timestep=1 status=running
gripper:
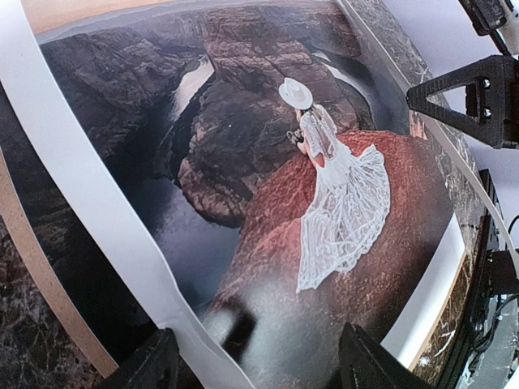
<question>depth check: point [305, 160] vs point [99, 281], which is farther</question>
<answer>point [305, 160]</answer>
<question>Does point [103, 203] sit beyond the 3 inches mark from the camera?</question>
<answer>yes</answer>
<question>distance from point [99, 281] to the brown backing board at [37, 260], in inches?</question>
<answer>1.0 inches</answer>
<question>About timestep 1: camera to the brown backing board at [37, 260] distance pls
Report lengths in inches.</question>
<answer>3.1 inches</answer>
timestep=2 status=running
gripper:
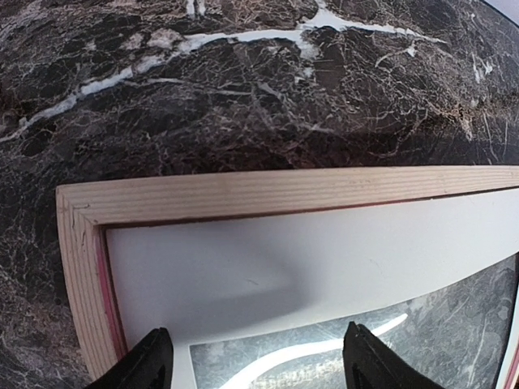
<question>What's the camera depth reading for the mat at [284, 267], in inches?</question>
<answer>4.3 inches</answer>
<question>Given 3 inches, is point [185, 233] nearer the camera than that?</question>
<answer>no</answer>
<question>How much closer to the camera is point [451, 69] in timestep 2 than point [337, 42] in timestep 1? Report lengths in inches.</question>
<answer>2.1 inches</answer>
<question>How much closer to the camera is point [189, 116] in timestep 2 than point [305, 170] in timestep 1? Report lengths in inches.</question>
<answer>1.6 inches</answer>
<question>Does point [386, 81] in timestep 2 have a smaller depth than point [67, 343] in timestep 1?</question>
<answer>no</answer>
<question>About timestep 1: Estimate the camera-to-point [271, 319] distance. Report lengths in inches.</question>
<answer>4.7 inches</answer>
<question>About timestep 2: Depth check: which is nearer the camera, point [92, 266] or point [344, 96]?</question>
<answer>point [92, 266]</answer>
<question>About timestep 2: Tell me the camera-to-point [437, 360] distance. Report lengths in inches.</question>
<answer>5.4 inches</answer>
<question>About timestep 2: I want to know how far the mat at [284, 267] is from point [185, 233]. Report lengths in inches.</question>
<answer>1.6 inches</answer>
